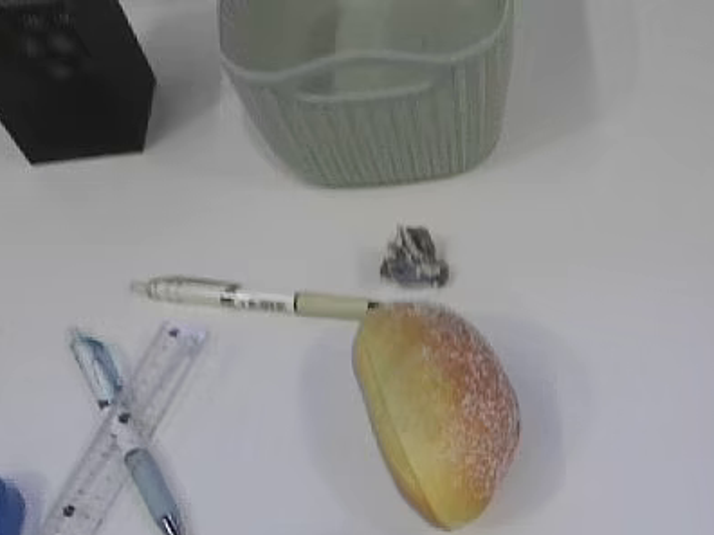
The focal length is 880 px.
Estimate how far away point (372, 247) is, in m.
0.482
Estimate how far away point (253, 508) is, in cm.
40.5
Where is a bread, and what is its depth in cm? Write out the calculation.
Pixel: (440, 400)
Edges: (404, 305), (480, 511)
Span in pixels = √((480 − 404)² + (511 − 305)²) = 220 px
Actual span ≈ 9.7 cm
Distance = focal length × actual span ÷ span in pixels = 880 × 9.7 ÷ 220 = 38.8 cm
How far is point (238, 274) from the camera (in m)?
0.481
